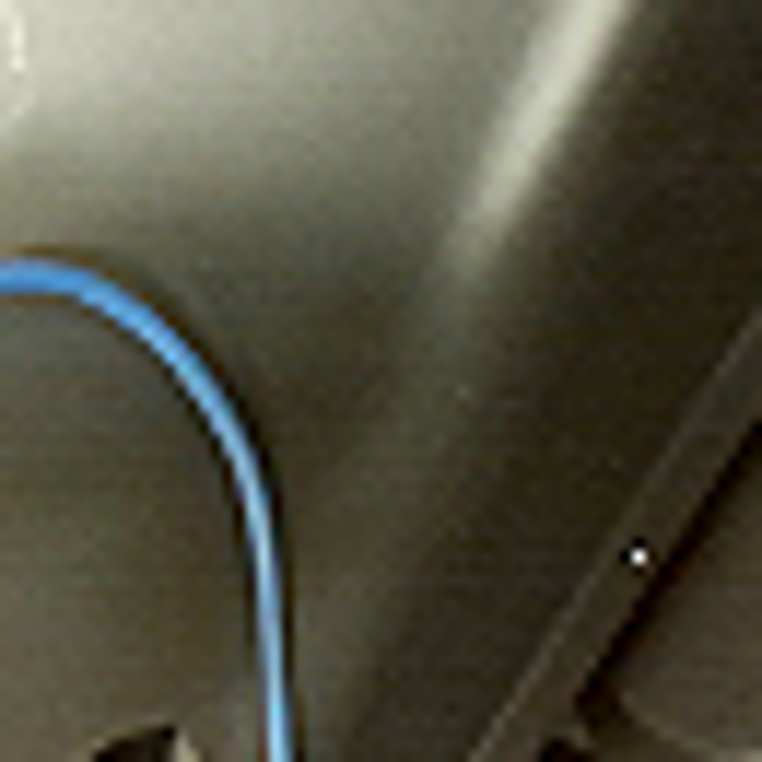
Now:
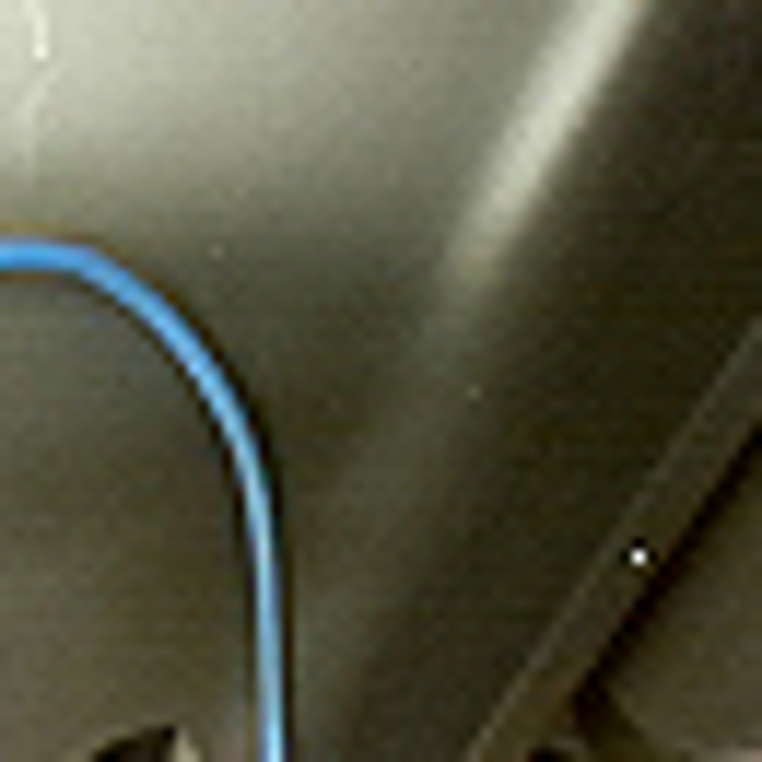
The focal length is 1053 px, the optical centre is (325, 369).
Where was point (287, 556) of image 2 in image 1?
[287, 562]
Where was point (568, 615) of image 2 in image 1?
[570, 616]
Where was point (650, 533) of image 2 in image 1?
[650, 533]
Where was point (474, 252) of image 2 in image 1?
[466, 252]
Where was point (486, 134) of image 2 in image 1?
[475, 133]
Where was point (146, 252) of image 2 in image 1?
[135, 263]
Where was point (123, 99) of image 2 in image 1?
[106, 110]
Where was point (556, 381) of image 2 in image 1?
[552, 380]
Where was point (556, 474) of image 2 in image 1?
[555, 475]
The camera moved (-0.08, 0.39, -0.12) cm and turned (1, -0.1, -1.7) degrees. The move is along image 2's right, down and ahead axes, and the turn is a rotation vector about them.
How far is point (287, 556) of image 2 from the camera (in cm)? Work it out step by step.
Match in image 1: (287, 562)
Lens distortion: small
Corrected for the turn = (287, 562) rotated by (-1, 0.1, 1.7) degrees = (283, 580)
Disparity in y = 580 - 556 = 24 px
Pixels from centre = 580 - 369 = 211 px
Depth = (focal length × move down - pixels from centre × move ahead) / disparity = (1053 × 0.39 - 211 × (-0.12)) / 24 = (410.67 - (-25.32)) / 24 = 435.99 / 24 = 18.2 cm
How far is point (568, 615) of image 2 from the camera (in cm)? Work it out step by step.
Match in image 1: (570, 616)
Lens distortion: small
Corrected for the turn = (570, 616) rotated by (-1, 0.1, 1.7) degrees = (565, 643)
Disparity in y = 643 - 615 = 28 px
Pixels from centre = 643 - 369 = 274 px
Depth = (focal length × move down - pixels from centre × move ahead) / disparity = (1053 × 0.39 - 274 × (-0.12)) / 28 = (410.67 - (-32.88)) / 28 = 443.55 / 28 = 15.8 cm
